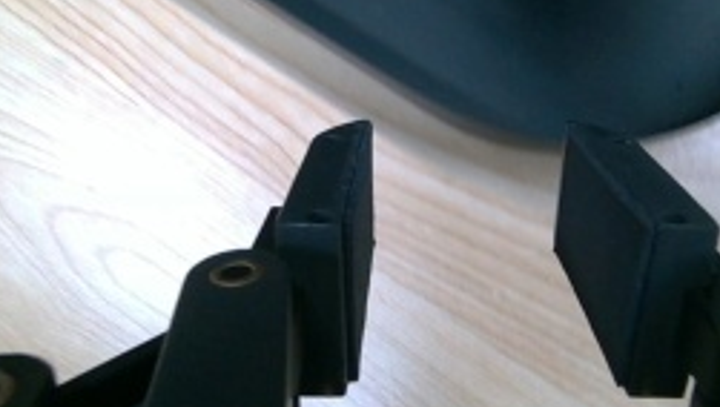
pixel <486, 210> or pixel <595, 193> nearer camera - Pixel <595, 193>
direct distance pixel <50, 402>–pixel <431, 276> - 13.4 centimeters
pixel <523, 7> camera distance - 17.8 centimeters
